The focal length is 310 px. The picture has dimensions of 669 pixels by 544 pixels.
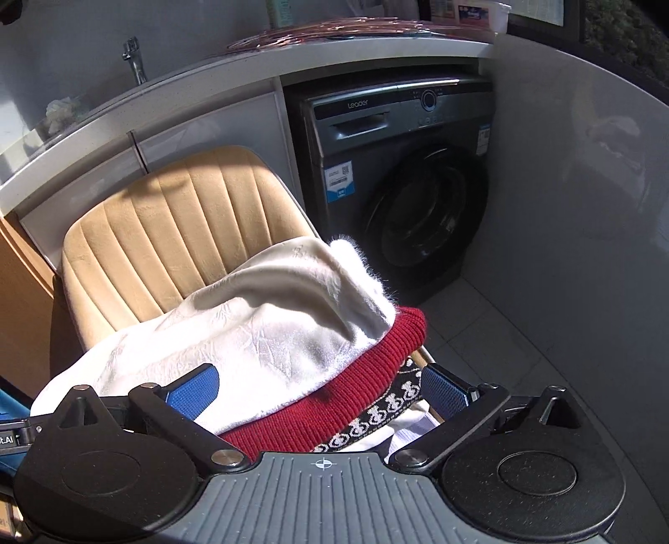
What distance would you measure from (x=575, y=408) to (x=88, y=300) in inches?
22.78

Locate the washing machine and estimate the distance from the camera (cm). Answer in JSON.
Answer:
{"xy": [402, 176], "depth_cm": 65.0}

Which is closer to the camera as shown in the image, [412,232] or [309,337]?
[309,337]

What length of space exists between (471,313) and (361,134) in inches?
33.32

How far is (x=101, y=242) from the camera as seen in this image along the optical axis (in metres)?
0.410

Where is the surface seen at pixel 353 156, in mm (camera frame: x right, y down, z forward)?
(68, -262, 578)

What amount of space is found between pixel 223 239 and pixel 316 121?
264 mm

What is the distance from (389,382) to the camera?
0.293 m

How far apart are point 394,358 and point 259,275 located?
0.160 metres

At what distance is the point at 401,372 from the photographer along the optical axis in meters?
0.321

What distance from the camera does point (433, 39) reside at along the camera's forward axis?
0.488m

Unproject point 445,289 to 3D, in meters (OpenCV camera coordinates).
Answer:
(0.505, 0.001, 1.191)

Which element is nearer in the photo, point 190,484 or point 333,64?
point 190,484

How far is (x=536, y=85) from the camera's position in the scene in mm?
527

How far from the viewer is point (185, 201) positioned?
0.448 meters

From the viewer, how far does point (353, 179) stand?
615mm

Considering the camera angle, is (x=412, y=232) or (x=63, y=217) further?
(x=412, y=232)

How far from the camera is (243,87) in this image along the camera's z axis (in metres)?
0.436
